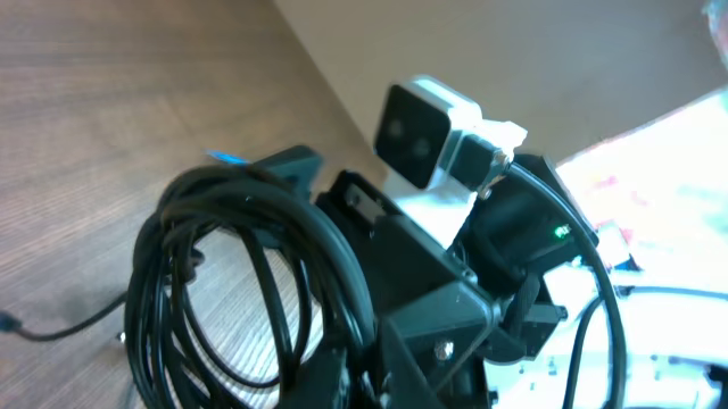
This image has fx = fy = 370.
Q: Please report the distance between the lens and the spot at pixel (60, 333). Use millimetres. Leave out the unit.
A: 255
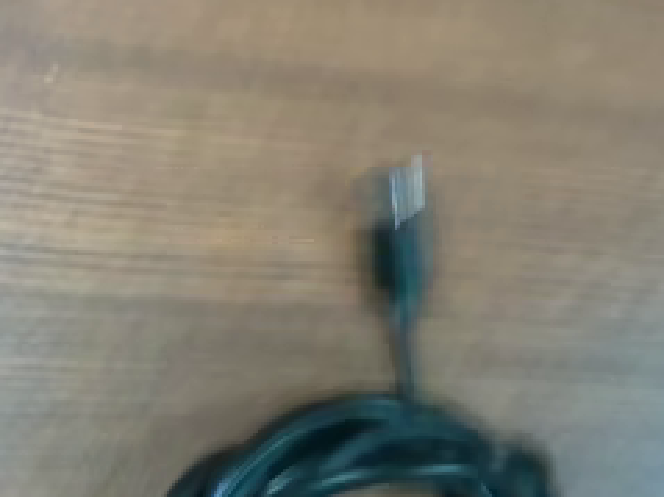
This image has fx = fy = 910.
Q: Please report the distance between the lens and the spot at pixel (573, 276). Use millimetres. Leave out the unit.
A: 231
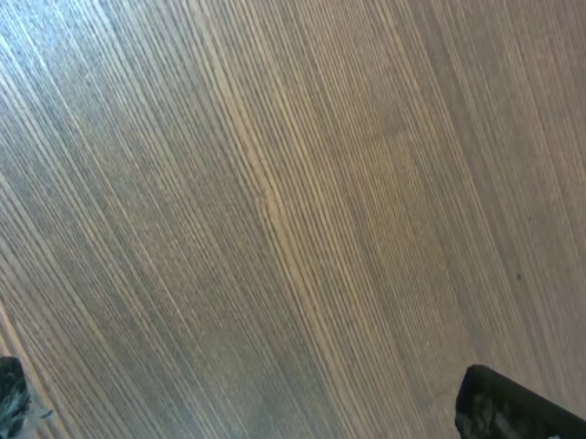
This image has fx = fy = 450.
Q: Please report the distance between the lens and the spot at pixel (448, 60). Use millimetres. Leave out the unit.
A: 276
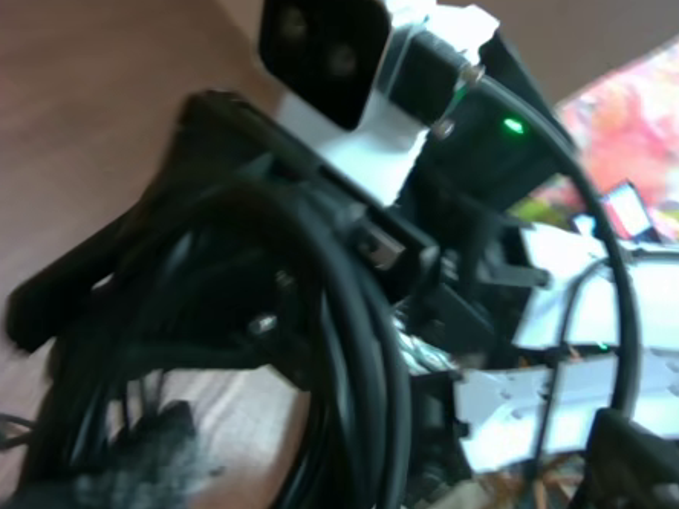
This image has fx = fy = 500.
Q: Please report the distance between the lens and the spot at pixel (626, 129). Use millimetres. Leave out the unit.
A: 1880
